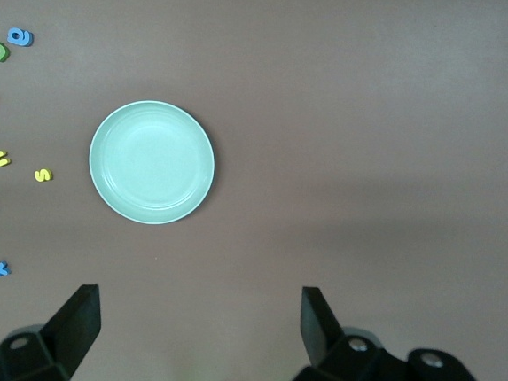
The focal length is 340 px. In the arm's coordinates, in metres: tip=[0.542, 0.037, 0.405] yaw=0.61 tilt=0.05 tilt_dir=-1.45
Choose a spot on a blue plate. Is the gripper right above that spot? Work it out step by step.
Blue plate: at (152, 157)
Where the gripper would land: (223, 165)
Error right in the picture ≈ -0.117 m
Error up in the picture ≈ 0.016 m
Picture right, in the arm's axes = (cos(yaw), sin(yaw)) = (cos(0.61), sin(0.61)) = (0.820, 0.573)
Picture up, in the arm's axes = (-sin(yaw), cos(yaw)) = (-0.573, 0.820)
Move = error right × picture right + error up × picture up = -0.117 × (0.820, 0.573) + 0.016 × (-0.573, 0.820) = (-0.105, -0.054) m
Target = tip + move = (0.542, 0.037) + (-0.105, -0.054) = (0.437, -0.017) m
Distance to move = √((-0.105)² + (-0.054)²) = 0.118 m
Lined up (within 0.02 m)? 0.118 ≥ 0.02, so no
